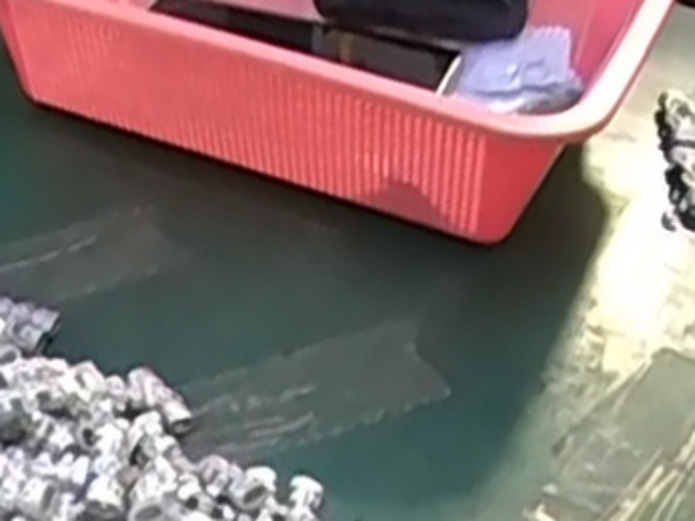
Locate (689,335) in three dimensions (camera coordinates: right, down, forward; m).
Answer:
(0.135, 0.029, 0.502)

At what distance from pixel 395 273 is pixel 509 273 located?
1.99 inches

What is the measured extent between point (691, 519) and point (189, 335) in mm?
190

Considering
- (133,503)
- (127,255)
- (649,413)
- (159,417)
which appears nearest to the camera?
(133,503)

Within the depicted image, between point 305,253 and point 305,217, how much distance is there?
2.5cm

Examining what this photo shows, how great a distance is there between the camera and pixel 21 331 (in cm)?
45.6

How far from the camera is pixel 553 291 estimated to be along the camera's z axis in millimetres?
529

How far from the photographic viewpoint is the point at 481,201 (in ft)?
1.642

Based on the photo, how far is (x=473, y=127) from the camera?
0.457 metres

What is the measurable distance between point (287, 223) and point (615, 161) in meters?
0.165

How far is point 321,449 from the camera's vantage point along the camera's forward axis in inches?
17.05

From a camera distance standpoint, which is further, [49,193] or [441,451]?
[49,193]

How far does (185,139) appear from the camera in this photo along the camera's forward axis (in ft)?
1.817

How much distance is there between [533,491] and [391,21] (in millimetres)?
279

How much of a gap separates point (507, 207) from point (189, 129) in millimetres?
147

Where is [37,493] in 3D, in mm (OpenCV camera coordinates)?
(-88, 66, 353)

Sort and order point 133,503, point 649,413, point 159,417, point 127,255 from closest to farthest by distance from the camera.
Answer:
point 133,503, point 159,417, point 649,413, point 127,255

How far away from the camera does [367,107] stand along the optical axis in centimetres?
47.7

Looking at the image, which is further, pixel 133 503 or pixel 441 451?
pixel 441 451

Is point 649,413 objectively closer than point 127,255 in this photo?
Yes

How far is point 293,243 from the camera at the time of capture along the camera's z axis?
1.712 feet

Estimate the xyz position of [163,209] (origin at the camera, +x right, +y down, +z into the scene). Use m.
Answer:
(-0.080, -0.022, 0.539)

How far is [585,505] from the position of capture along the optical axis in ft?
1.398
